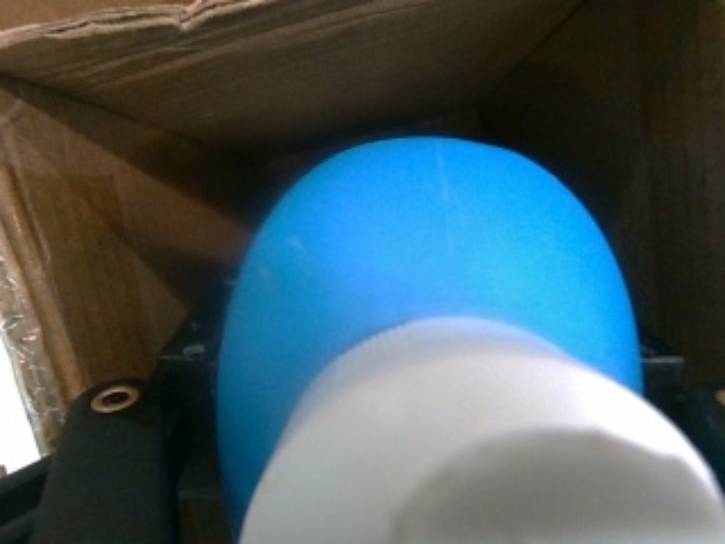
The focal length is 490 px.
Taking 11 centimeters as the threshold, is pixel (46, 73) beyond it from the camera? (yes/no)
no

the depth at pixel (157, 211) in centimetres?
10.1 centimeters

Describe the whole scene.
A close-up view looks down past a rounded blue object with a white top, which appears to be a bottle, between black gripper parts. Behind it are the brown walls of an open cardboard box, with shadows in the corners.

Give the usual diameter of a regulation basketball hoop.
A regulation basketball hoop is 18 inches, or about 46 cm, in diameter.

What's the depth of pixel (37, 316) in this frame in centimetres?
6.6 centimeters

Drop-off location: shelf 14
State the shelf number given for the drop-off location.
Shelf 14

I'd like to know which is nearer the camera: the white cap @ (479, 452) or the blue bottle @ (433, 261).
the white cap

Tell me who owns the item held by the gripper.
Can't tell from the photo.

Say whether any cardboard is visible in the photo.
Yes, there is cardboard visible.

